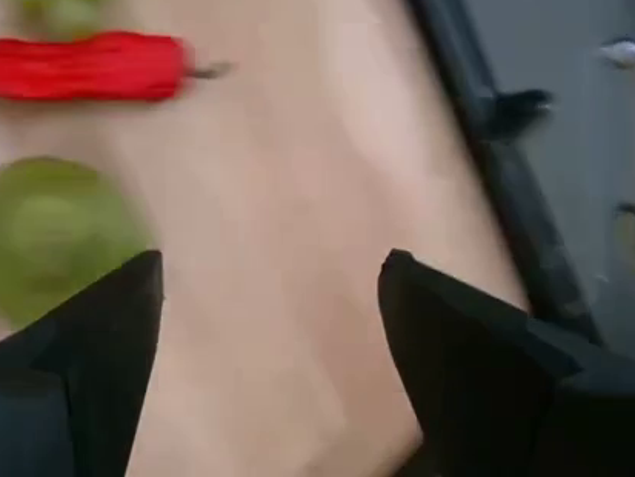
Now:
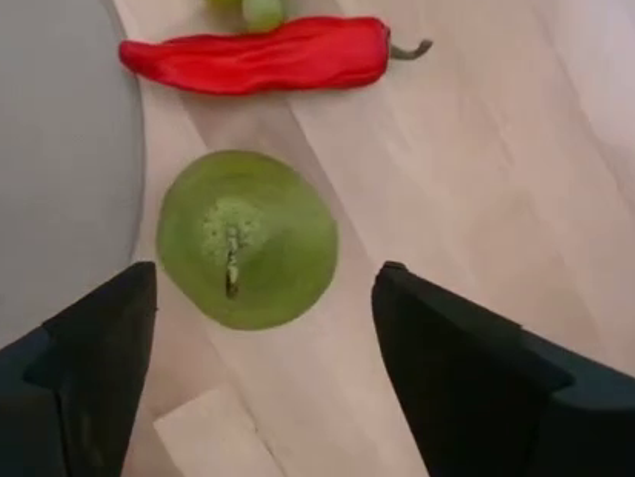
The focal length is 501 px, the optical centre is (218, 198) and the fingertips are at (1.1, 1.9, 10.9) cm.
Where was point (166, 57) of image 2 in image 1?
out of view
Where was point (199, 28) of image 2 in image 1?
[6, 31]
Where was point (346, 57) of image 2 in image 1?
[152, 72]
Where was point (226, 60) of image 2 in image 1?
[34, 66]
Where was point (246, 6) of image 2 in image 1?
[56, 15]
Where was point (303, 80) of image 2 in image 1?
[112, 90]
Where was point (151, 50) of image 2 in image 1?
out of view
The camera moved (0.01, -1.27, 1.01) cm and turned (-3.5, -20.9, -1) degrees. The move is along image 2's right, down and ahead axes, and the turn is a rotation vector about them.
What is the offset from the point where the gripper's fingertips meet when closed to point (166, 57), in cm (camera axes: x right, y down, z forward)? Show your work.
Match in image 1: out of view, so can't triangulate
Depth ≈ 21.2 cm
Right of the camera = (x - centre x) * depth / focal length = (166 - 218) * 21.2 / 501 = -2.2 cm
Down from the camera = (y - centre y) * depth / focal length = (57 - 198) * 21.2 / 501 = -6.0 cm
Offset = (right, down, depth) - fingertips = (-2.2, -6.0, 21.2) - (1.1, 1.9, 10.9) = (-3.3, -7.9, 10.3) cm
If I closed now, would that point be between the fingertips? no
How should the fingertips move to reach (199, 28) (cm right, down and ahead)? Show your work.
Match in image 1: (6, 31)
Lens distortion: small
With the camera's turn undone = (6, 31) rotated by (3.5, 20.9, 1) degrees = (201, 9)
Parallax in y = 9 - 28 = -19 px
Pixels from centre = 9 - 198 = -189 px
Depth = (focal length * move down - pixels from centre * move ahead) / parallax = (501 * (-1.27) - (-189) * 1.01) / (-19) = (-636.27 - (-190.89)) / (-19) = -445.38 / (-19) = 23.4 cm
Right of the camera = (x - centre x) * depth / focal length = (199 - 218) * 23.4 / 501 = -0.9 cm
Down from the camera = (y - centre y) * depth / focal length = (28 - 198) * 23.4 / 501 = -7.9 cm
Offset = (right, down, depth) - fingertips = (-0.9, -7.9, 23.4) - (1.1, 1.9, 10.9) = (-2.0, -9.8, 12.5) cm
If I closed now, would that point be between the fingertips? no
